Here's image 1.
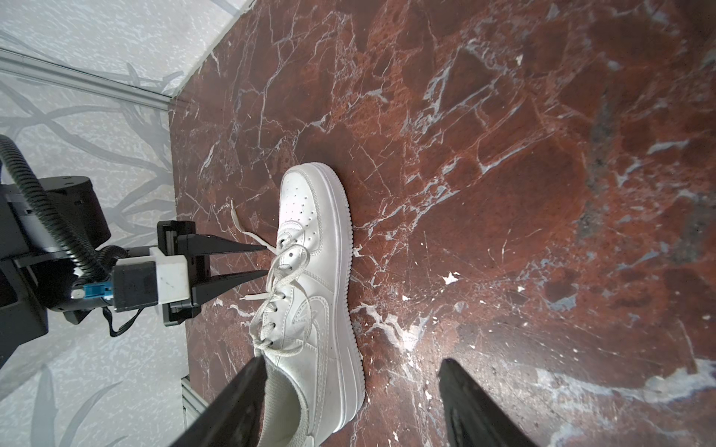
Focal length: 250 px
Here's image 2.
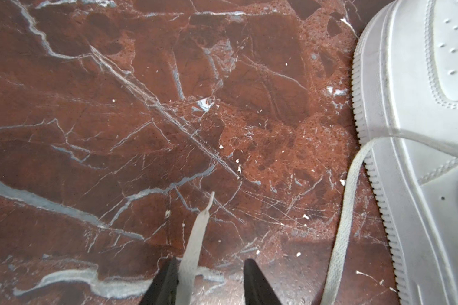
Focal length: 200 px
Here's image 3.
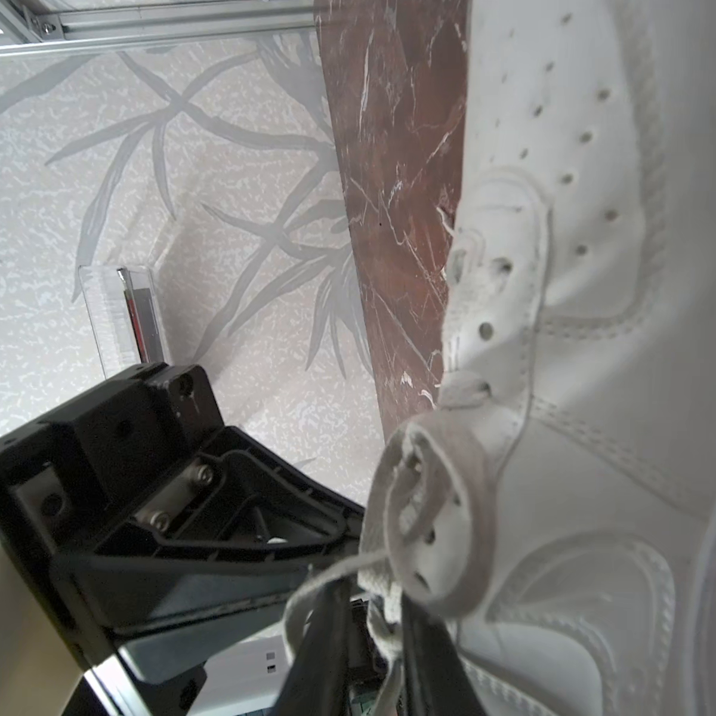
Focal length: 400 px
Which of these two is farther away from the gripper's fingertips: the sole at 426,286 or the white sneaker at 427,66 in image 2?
the white sneaker
